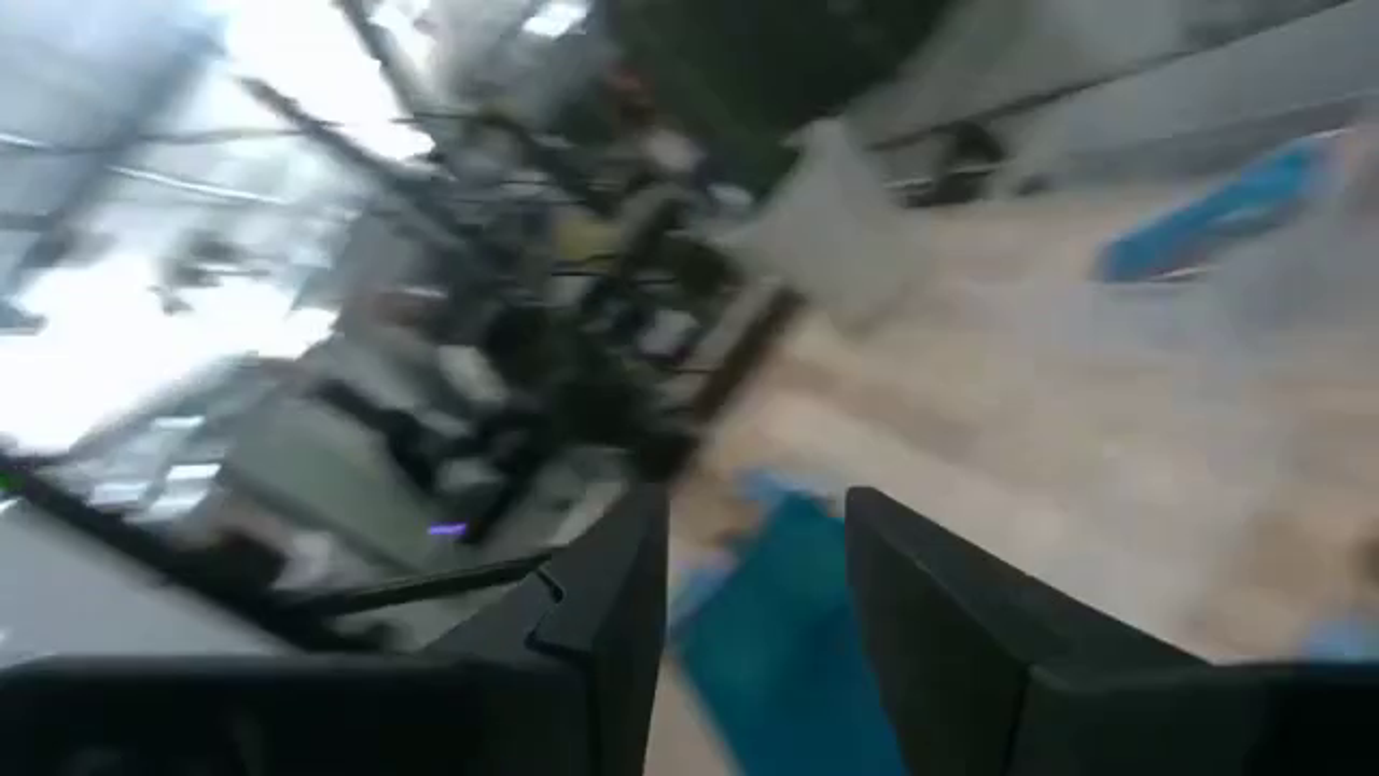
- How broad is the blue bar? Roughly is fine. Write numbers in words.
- twenty-seven millimetres
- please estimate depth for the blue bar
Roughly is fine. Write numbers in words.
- three hundred thirty-five millimetres
